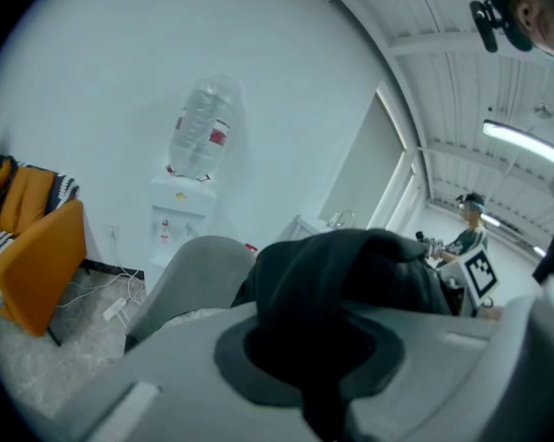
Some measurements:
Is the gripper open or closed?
Closed on dark fabric, it appears
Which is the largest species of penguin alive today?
The emperor penguin
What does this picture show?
A wide-angle view of a white-walled room shows dark fabric close to the camera, a water dispenser by the wall, seating on the left and people on the right.
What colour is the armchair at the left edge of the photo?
The armchair is orange.
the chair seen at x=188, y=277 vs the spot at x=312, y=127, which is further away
Comparing the chair seen at x=188, y=277 with the spot at x=312, y=127, the object at greater depth is the spot at x=312, y=127.
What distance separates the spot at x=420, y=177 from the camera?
The spot at x=420, y=177 lies at roughly 298.7 cm from the camera.
